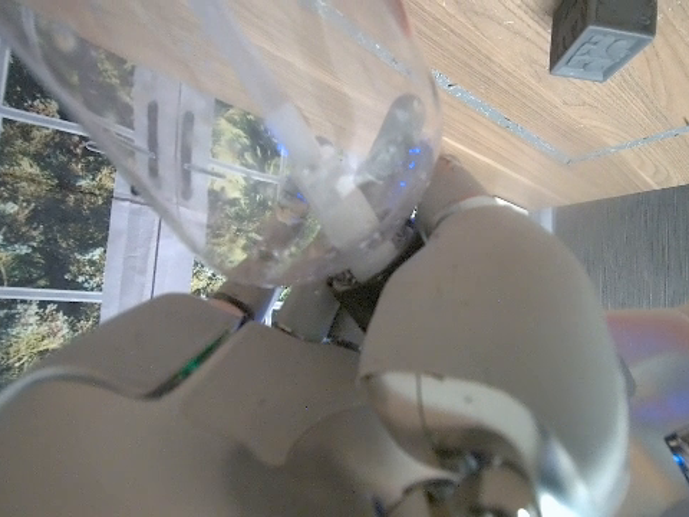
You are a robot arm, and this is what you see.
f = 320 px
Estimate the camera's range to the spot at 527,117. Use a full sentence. From the lens, the spot at 527,117 is about 43.6 cm away.
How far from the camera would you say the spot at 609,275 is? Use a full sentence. In this image, the depth of the spot at 609,275 is roughly 126.5 cm.
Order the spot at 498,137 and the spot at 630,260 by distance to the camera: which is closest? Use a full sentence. Of the spot at 498,137 and the spot at 630,260, the shallower in depth is the spot at 498,137.
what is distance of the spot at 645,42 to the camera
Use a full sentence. Along the camera's viewing axis, the spot at 645,42 is 23.4 cm out.
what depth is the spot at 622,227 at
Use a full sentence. From the lens, the spot at 622,227 is about 123.6 cm away.
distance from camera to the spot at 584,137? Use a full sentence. The camera sees the spot at 584,137 at a depth of 45.3 cm.
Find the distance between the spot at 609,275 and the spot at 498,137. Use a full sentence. Measured point to point, the spot at 609,275 and the spot at 498,137 are 121.1 cm apart.
